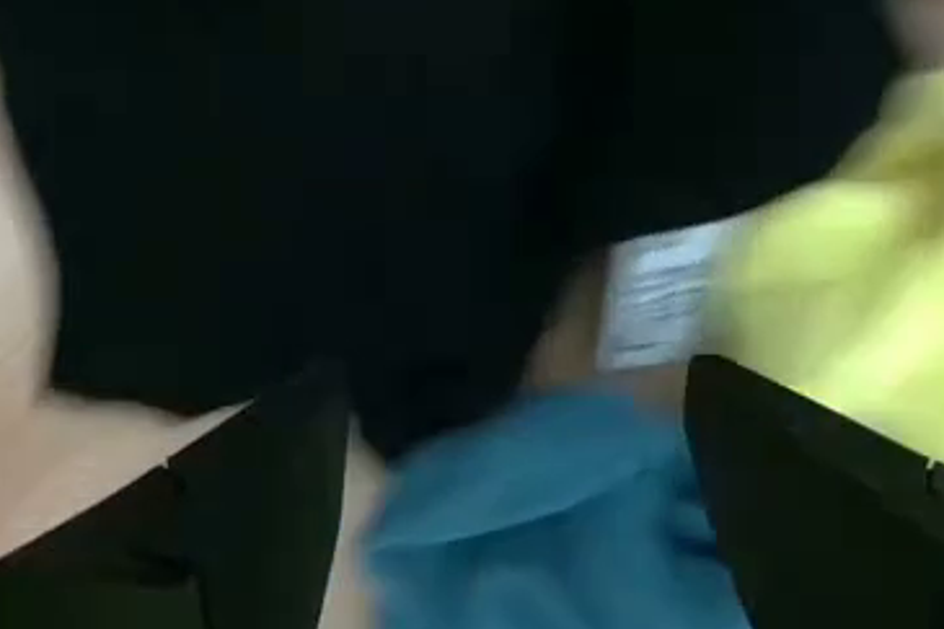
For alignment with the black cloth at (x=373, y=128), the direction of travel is left.
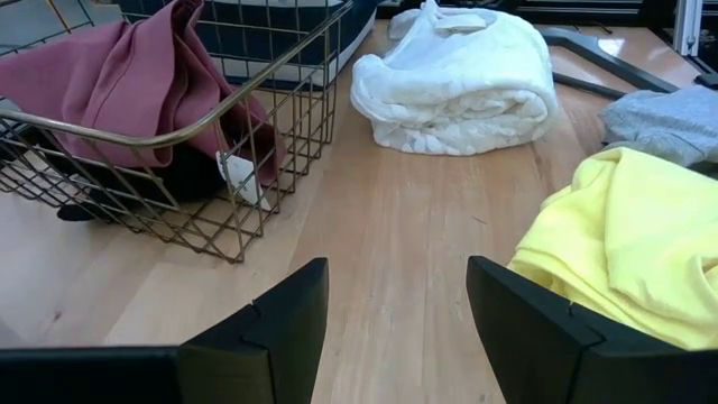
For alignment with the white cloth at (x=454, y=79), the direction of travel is right.
